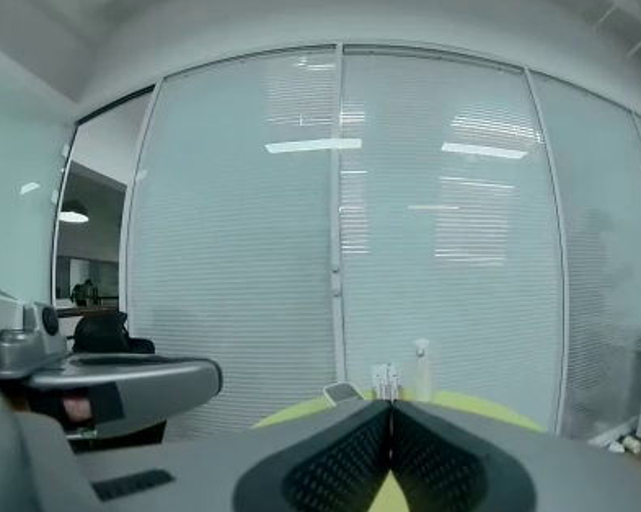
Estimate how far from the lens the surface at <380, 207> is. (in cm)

90.2 centimeters

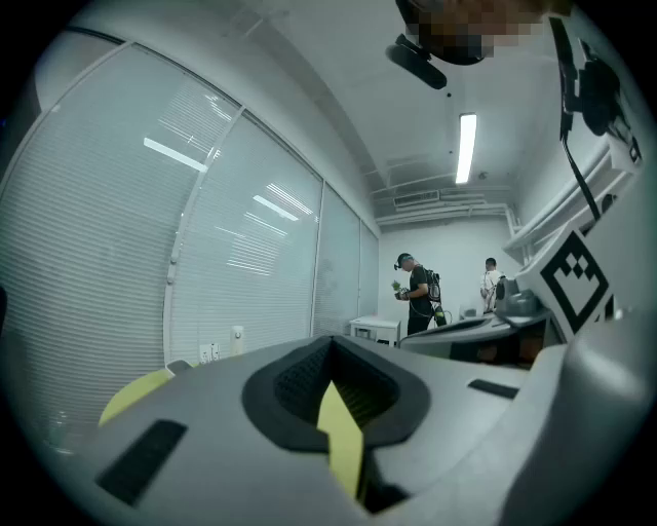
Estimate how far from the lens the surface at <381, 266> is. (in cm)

312.2 centimeters

